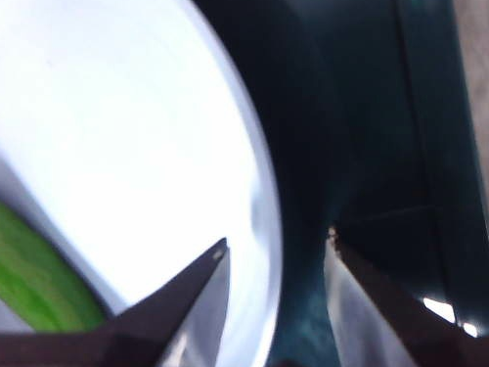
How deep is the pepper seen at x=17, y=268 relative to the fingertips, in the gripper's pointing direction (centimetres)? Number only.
4.4
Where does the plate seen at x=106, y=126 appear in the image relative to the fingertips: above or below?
above
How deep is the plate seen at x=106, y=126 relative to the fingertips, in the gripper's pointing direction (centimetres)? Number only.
5.3
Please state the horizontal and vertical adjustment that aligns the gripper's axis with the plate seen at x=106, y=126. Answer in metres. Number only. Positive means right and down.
-0.068, -0.023
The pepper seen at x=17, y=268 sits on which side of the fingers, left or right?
left
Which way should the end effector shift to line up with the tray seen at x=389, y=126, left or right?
right
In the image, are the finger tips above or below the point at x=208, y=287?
above
